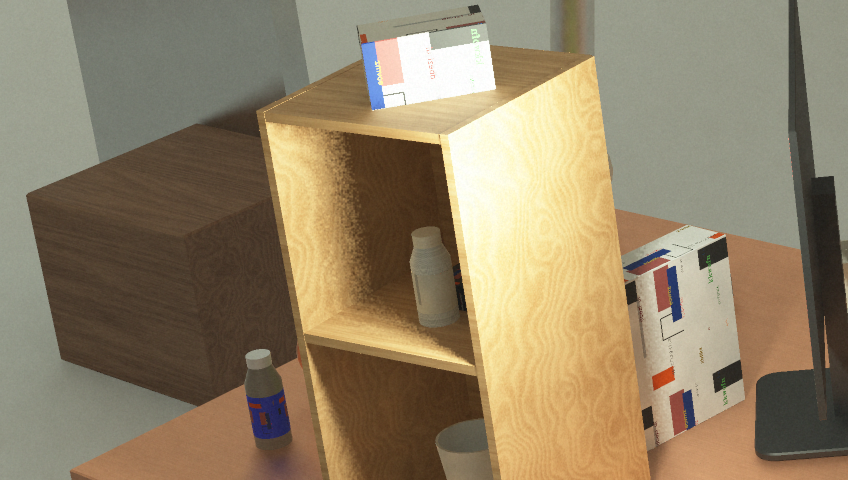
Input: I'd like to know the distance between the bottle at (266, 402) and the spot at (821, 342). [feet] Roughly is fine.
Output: That's roughly 2 feet.
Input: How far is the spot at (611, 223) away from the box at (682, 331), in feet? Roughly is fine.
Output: About 1 foot.
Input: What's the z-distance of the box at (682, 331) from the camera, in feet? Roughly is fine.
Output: Estimated at 10 feet.
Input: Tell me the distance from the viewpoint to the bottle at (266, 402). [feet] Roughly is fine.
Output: Depth: 11 feet.
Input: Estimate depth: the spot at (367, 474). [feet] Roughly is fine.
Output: Around 10 feet.
